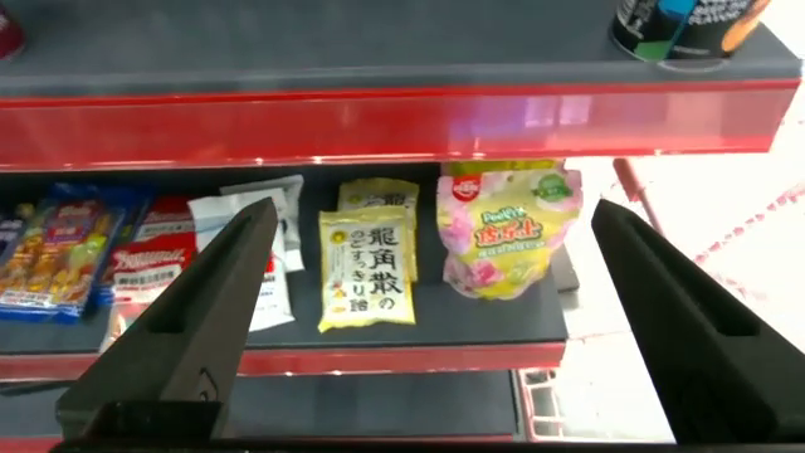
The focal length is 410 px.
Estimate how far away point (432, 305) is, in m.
0.600
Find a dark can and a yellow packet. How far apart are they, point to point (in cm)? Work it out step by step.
Dark can: pixel (663, 29), depth ≈ 20.0 cm
Yellow packet: pixel (361, 233), depth ≈ 61.3 cm
Difference across the image ≈ 21.3 cm
Depth difference = 61.3 − 20.0 = 41.3 cm
Straight-line distance = √(difference across the image² + depth difference²) = √(21.3² + 41.3²) = 46.5 cm
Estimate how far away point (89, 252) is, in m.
0.617
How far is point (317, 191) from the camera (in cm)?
70.6
